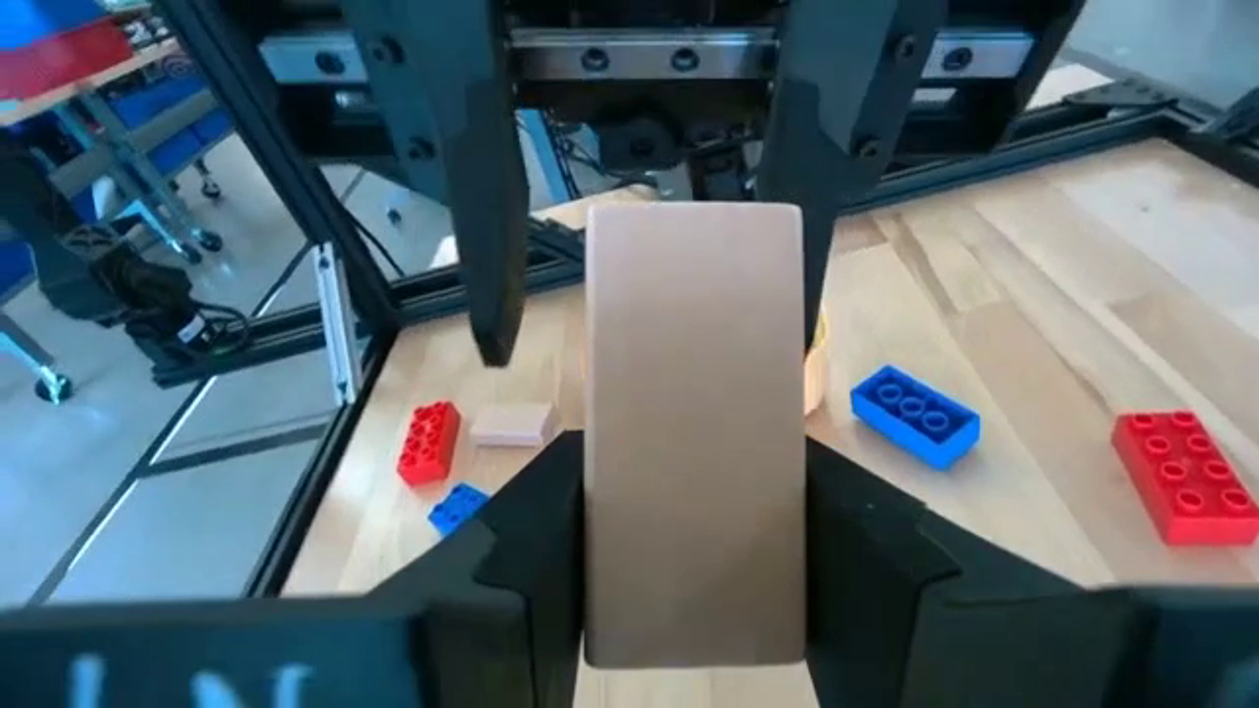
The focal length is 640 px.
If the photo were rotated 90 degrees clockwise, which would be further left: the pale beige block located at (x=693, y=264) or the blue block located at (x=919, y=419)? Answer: the blue block
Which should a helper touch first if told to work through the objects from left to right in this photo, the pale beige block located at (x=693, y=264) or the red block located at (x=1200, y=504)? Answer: the pale beige block
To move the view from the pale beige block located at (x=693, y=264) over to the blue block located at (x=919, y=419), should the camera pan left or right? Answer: right
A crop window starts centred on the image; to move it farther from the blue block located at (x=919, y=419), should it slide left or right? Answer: left
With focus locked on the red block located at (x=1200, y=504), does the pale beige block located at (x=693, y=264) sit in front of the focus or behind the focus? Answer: in front of the focus
